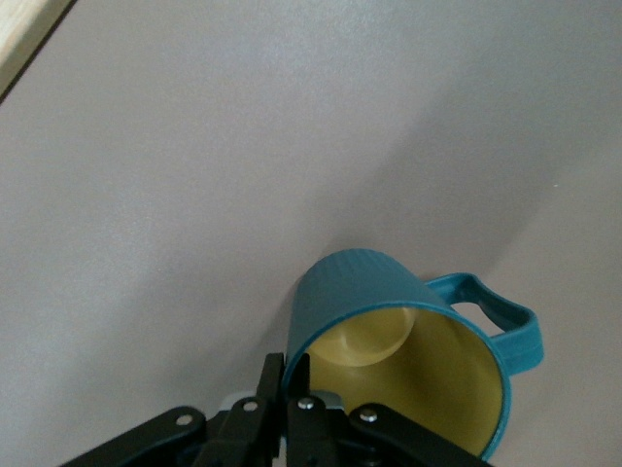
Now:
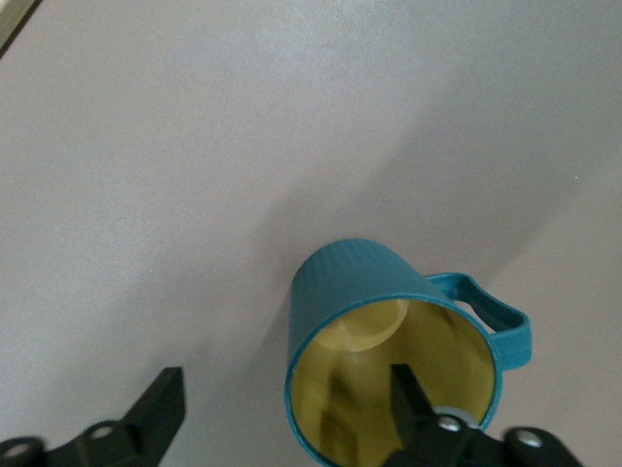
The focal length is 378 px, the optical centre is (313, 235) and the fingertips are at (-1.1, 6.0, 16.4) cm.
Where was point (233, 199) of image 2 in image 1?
[237, 204]
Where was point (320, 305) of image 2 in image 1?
[319, 311]
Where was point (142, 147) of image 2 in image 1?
[152, 155]
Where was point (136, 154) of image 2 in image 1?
[146, 161]
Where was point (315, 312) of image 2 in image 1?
[314, 319]
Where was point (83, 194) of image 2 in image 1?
[97, 198]
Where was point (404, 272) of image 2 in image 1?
[403, 280]
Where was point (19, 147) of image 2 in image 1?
[39, 155]
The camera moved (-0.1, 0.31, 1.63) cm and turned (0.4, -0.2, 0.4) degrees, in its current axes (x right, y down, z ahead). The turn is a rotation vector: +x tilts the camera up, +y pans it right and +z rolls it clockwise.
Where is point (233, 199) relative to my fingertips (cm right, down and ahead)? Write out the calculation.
Same point in image 1: (237, 204)
Lens distortion: small
Without the rotation = (237, 204) rotated by (-0.4, 0.2, -0.4) degrees = (238, 207)
Disparity in y = 207 - 199 = 8 px, too small to triangulate
Estimated depth: about 21.0 cm
Right of the camera = (x - centre x) * depth / focal length = (233 - 313) * 21.0 / 378 = -4.4 cm
Down from the camera = (y - centre y) * depth / focal length = (199 - 235) * 21.0 / 378 = -2.0 cm
Offset = (right, down, depth) - fingertips = (-4.4, -2.0, 21.0) - (-1.1, 6.0, 16.4) = (-3.3, -8.0, 4.6) cm
Between the fingers? no
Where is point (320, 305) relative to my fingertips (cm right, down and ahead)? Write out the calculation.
Same point in image 1: (319, 311)
Lens distortion: small
Without the rotation = (319, 311) rotated by (-0.4, 0.2, -0.4) degrees = (321, 314)
Disparity in y = 314 - 305 = 9 px, too small to triangulate
Estimated depth: about 14.7 cm
Right of the camera = (x - centre x) * depth / focal length = (320 - 313) * 14.7 / 378 = 0.3 cm
Down from the camera = (y - centre y) * depth / focal length = (305 - 235) * 14.7 / 378 = 2.7 cm
Offset = (right, down, depth) - fingertips = (0.3, 2.7, 14.7) - (-1.1, 6.0, 16.4) = (1.4, -3.3, -1.7) cm
Between the fingers? no
